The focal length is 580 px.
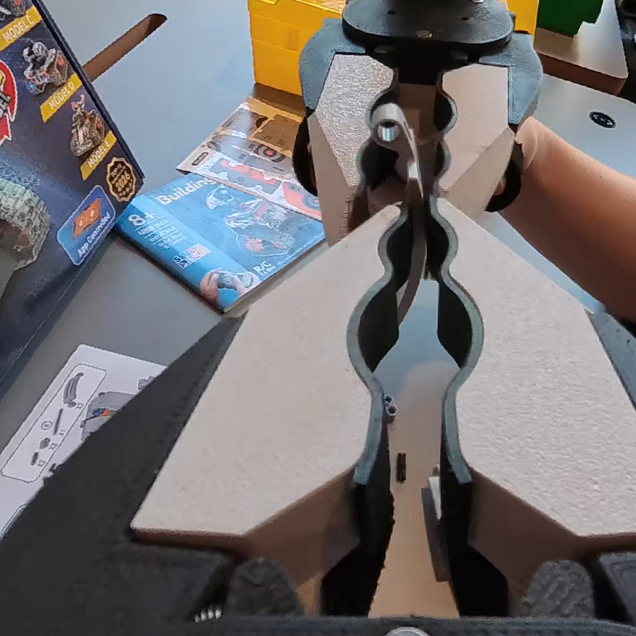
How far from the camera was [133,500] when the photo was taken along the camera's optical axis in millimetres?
76

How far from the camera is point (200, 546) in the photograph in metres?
0.070

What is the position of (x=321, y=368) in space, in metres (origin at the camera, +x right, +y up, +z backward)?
(0.002, -0.007, -0.088)

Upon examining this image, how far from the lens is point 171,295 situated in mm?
425

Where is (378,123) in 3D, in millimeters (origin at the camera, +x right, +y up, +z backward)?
(17, 51, -147)

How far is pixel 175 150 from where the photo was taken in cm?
52.0

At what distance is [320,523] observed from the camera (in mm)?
72

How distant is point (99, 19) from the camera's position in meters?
0.632

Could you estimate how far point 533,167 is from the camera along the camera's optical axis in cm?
34.9

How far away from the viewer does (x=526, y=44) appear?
8.59 inches

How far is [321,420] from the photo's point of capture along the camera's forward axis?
0.081m

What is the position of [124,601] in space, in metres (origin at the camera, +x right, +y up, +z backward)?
(-0.018, -0.028, -0.067)
